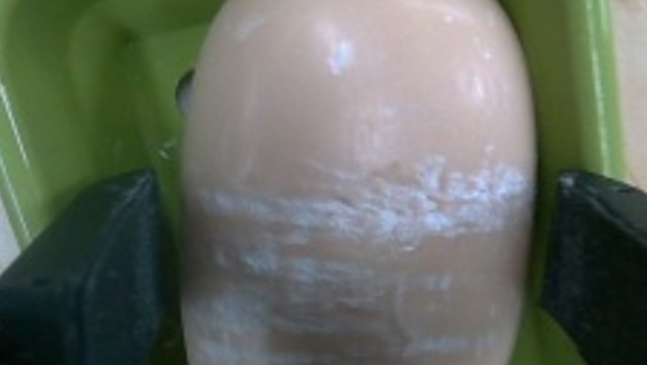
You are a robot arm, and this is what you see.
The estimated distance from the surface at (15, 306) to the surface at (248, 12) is 4.5 cm.
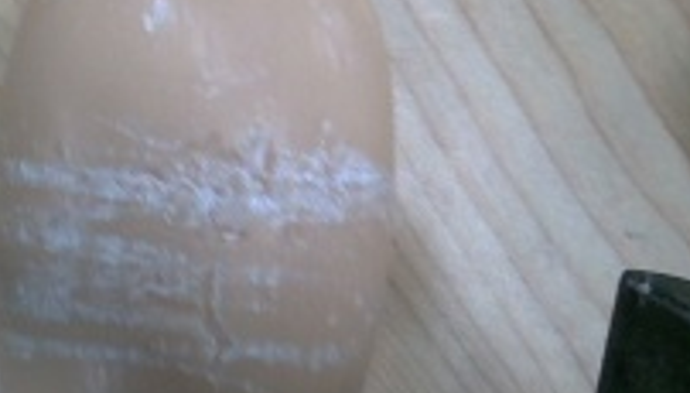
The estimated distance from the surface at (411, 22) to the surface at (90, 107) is 5.9 cm.
